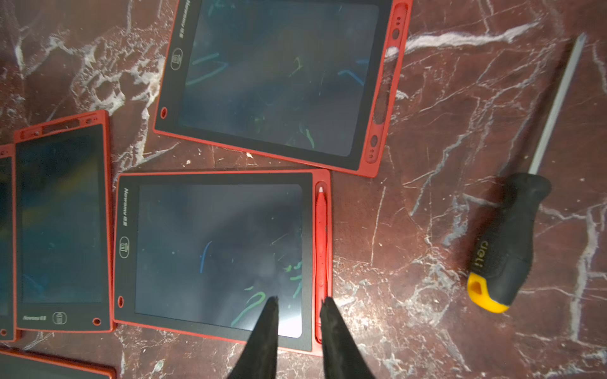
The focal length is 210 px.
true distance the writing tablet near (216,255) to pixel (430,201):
19 cm
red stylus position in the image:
(321,243)
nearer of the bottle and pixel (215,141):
not visible
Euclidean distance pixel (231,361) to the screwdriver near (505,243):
23 cm
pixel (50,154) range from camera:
25 cm
